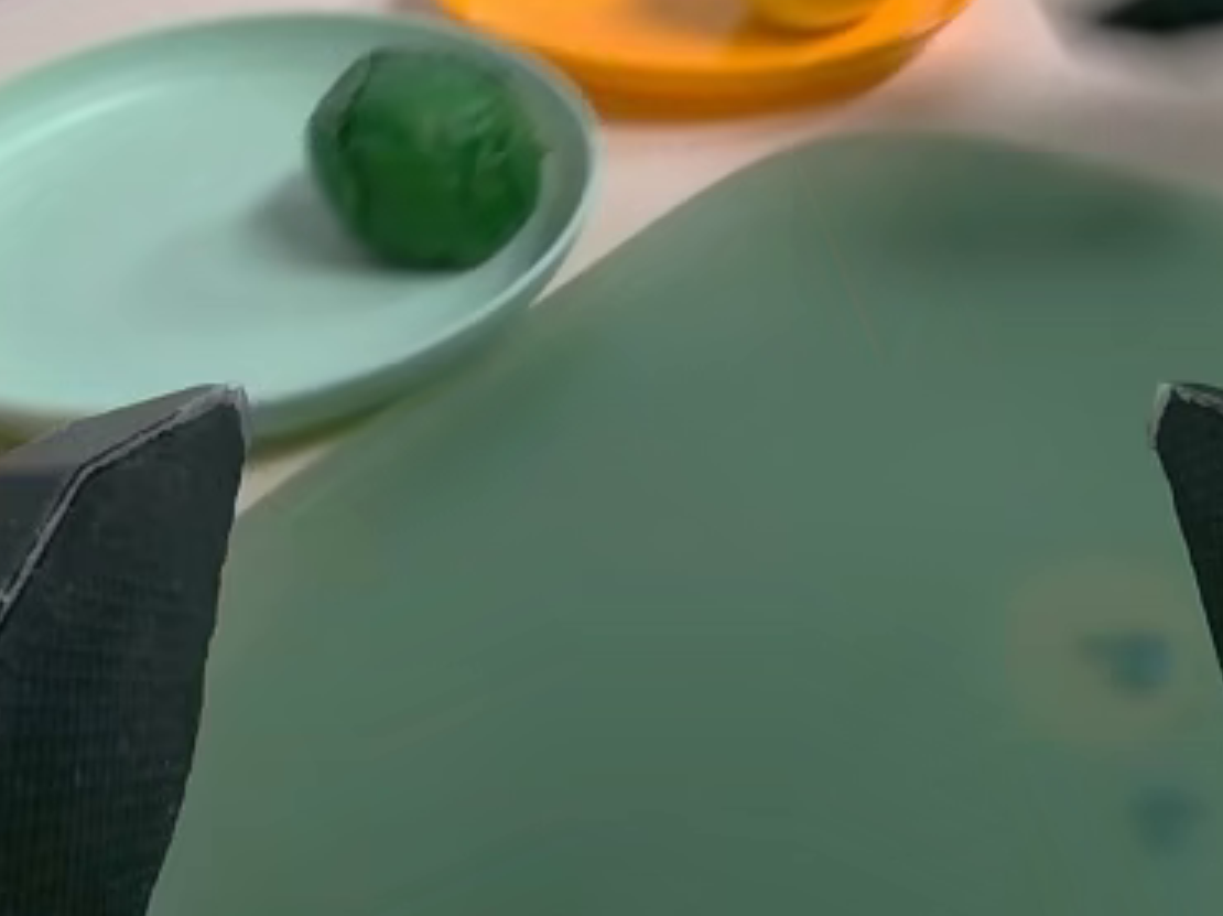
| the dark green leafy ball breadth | 58mm |
